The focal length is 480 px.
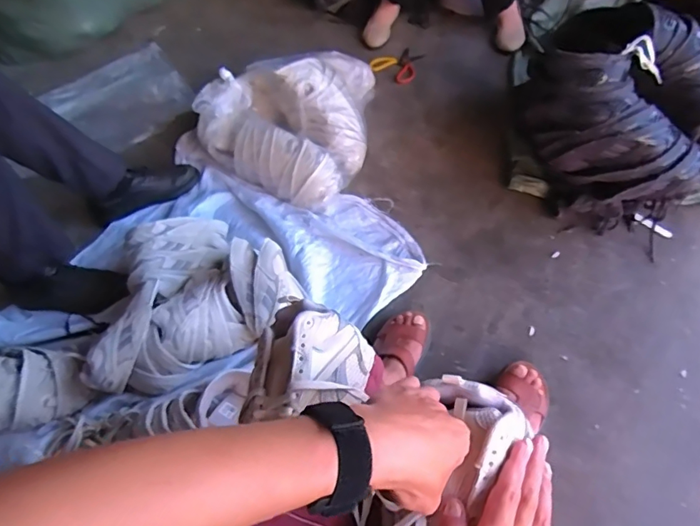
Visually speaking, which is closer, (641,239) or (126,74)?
(641,239)

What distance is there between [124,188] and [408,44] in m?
0.968

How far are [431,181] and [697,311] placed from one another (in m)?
0.646

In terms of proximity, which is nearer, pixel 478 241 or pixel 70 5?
pixel 478 241

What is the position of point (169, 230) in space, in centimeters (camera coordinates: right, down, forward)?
(-38.1, -6.9, 101.6)

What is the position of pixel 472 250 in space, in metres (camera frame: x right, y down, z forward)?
(0.281, -0.029, 1.089)

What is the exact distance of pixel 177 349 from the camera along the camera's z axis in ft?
2.830

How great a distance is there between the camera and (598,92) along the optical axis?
35.87 inches

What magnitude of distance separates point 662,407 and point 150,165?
1241 mm

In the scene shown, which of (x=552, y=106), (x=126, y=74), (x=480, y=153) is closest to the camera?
(x=552, y=106)

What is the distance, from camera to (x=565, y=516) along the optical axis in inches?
30.61

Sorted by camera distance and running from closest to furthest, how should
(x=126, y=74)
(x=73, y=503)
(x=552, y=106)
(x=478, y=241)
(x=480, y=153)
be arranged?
1. (x=73, y=503)
2. (x=552, y=106)
3. (x=478, y=241)
4. (x=480, y=153)
5. (x=126, y=74)

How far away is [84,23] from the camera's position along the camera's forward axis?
1377 mm

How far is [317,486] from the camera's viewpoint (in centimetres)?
26.9

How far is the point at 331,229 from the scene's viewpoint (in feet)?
3.625

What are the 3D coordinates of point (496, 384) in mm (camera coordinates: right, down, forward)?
(276, 229, 891)

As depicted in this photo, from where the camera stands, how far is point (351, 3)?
1564 mm

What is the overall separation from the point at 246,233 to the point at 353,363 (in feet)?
2.360

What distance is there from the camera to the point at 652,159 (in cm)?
90.6

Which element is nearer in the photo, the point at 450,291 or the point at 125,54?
the point at 450,291

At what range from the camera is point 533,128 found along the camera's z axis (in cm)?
104.1

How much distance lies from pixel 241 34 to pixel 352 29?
0.356 meters

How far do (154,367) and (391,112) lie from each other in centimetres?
90.8
